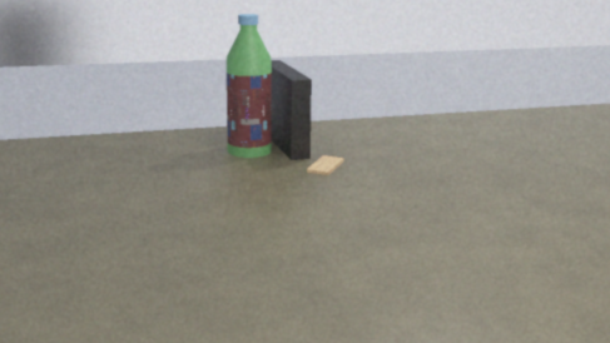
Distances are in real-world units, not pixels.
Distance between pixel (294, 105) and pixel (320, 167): 9.8 cm
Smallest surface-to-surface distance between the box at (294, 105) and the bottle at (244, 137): 1.3 cm
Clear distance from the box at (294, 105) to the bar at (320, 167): 1.7 cm
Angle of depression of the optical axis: 19 deg
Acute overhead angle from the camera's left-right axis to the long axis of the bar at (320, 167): 68 deg
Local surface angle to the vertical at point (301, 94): 0 deg
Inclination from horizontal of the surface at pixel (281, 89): 90 deg
